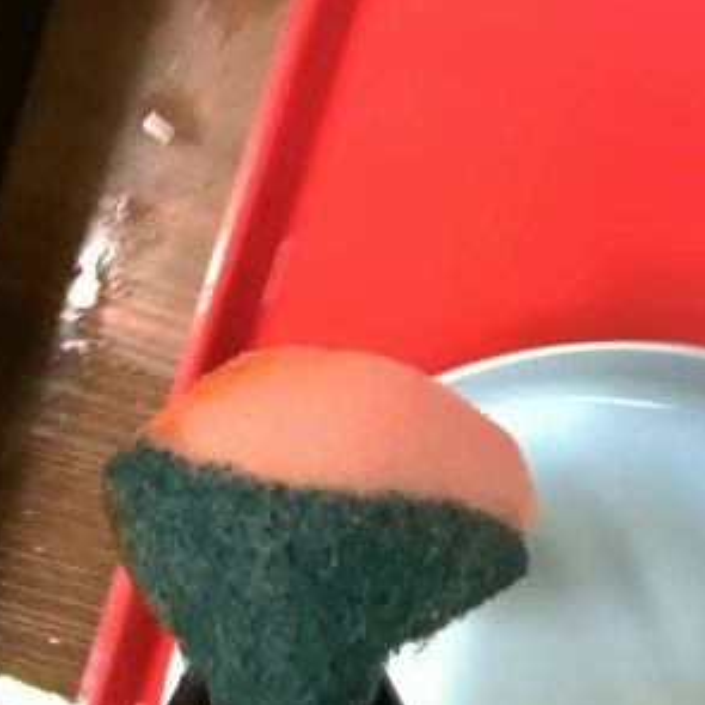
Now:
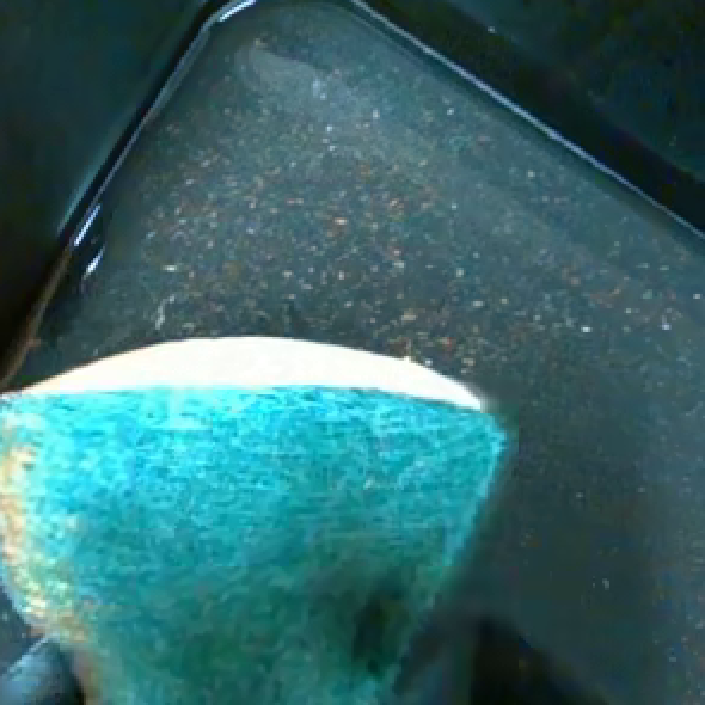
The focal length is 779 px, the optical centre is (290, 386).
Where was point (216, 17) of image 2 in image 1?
out of view
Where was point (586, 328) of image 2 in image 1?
out of view
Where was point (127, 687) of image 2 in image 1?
moved
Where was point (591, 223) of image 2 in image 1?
out of view
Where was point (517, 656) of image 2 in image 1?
on the gripper
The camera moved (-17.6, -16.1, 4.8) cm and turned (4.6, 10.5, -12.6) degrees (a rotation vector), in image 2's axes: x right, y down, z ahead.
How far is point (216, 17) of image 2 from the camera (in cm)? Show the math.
Same point in image 1: out of view, so can't triangulate
Depth by eye: about 10.4 cm
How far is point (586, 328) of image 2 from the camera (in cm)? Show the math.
Same point in image 1: out of view, so can't triangulate
Depth by eye: about 11.2 cm
